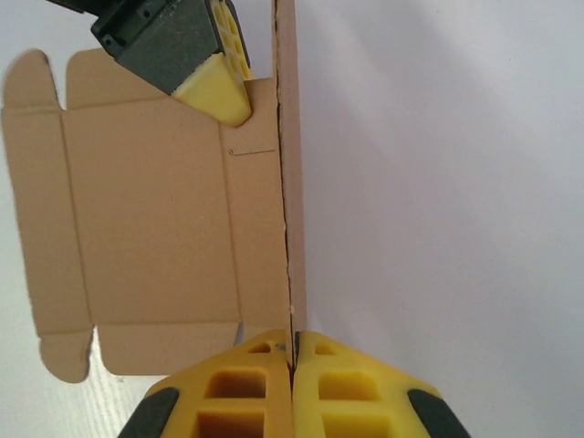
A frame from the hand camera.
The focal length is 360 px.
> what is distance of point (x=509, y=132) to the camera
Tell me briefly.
From where the picture was taken, point (x=509, y=132) is about 280 mm away.
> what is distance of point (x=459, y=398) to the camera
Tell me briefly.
From where the picture was taken, point (x=459, y=398) is about 216 mm away.
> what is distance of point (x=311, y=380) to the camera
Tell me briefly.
From where the picture was taken, point (x=311, y=380) is about 67 mm away.
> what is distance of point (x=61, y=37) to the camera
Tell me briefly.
From where the picture was taken, point (x=61, y=37) is about 336 mm away.
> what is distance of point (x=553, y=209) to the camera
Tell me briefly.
From where the picture was taken, point (x=553, y=209) is about 256 mm away.
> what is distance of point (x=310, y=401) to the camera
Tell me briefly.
From where the picture was taken, point (x=310, y=401) is about 60 mm away.
